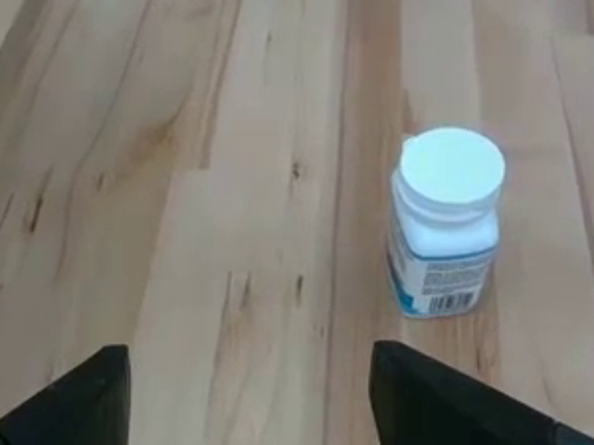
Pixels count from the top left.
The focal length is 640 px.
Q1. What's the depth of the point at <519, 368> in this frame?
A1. 30.0 centimetres from the camera.

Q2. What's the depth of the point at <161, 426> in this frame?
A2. 28.8 centimetres from the camera.

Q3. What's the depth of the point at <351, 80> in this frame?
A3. 41.5 centimetres from the camera.

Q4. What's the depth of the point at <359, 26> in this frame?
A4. 44.4 centimetres from the camera.

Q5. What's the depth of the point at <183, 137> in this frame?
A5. 39.6 centimetres from the camera.

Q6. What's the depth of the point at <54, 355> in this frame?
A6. 31.1 centimetres from the camera.

